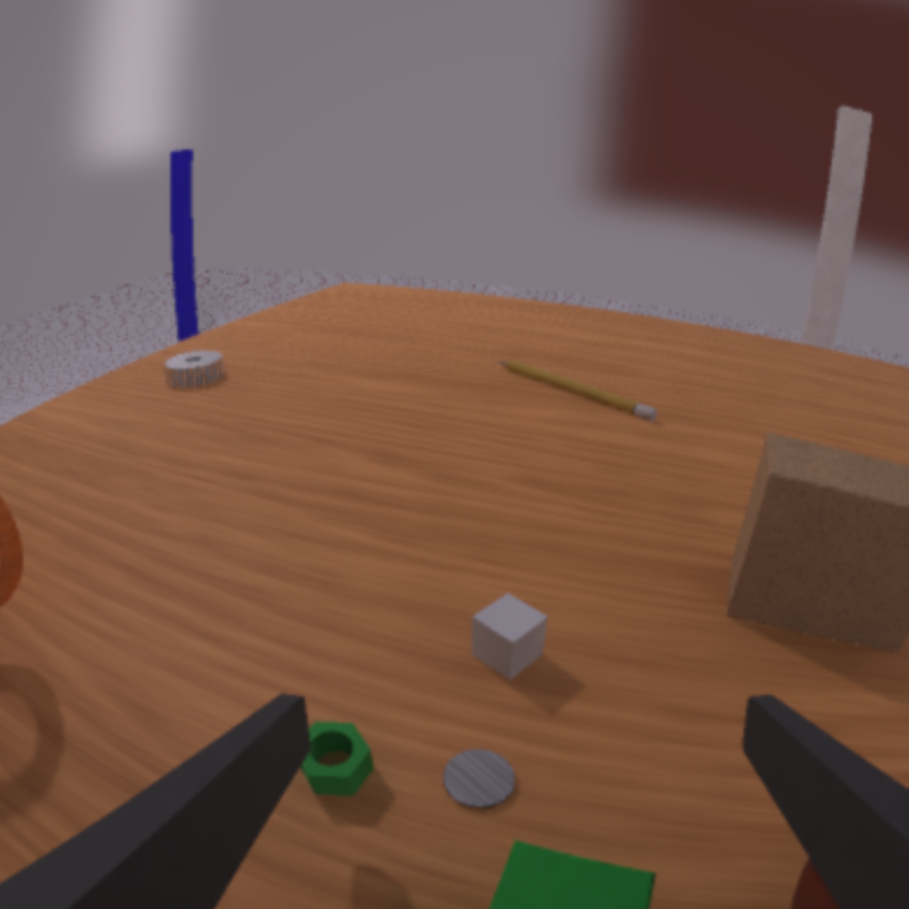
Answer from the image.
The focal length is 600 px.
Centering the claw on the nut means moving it 5.3 cm left and 1.7 cm down.
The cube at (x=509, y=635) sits 5.4 cm from the gripper's fingertips.
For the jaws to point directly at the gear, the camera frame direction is up.
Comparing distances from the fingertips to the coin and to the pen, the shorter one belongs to the coin.
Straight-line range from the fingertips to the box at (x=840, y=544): 13.6 cm.
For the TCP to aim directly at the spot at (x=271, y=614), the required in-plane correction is 9.5 cm left and 0.6 cm up.
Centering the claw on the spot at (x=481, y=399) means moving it 3.2 cm left and 10.1 cm up.
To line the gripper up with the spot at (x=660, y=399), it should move 10.4 cm right and 10.5 cm up.
